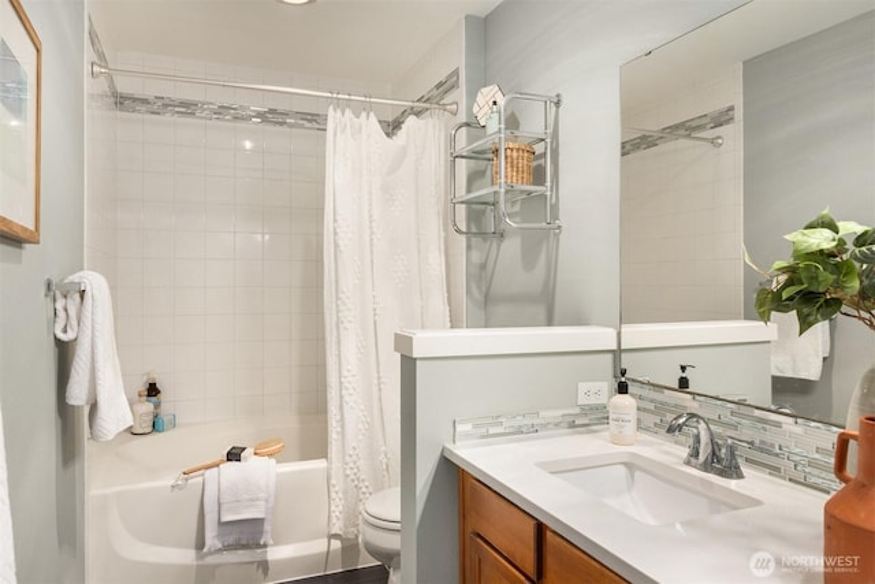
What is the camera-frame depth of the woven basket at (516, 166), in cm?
201.4
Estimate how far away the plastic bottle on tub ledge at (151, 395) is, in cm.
307.0
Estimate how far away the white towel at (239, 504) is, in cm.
226.2
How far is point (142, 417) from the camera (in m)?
2.965
